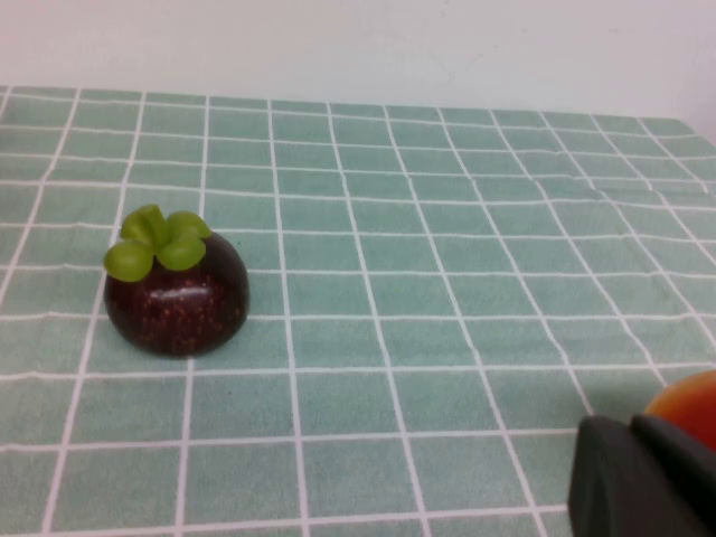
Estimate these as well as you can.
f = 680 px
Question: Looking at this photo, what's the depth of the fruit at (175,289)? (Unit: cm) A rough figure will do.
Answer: Around 31 centimetres.

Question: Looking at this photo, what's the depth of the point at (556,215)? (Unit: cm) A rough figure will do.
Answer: Around 49 centimetres.

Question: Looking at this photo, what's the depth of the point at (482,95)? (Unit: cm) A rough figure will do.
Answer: Around 60 centimetres.

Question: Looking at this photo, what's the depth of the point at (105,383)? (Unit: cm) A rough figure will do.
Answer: Around 32 centimetres.

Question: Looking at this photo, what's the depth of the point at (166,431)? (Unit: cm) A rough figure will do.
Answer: Around 30 centimetres.

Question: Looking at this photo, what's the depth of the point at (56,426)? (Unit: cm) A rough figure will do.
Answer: Around 30 centimetres.

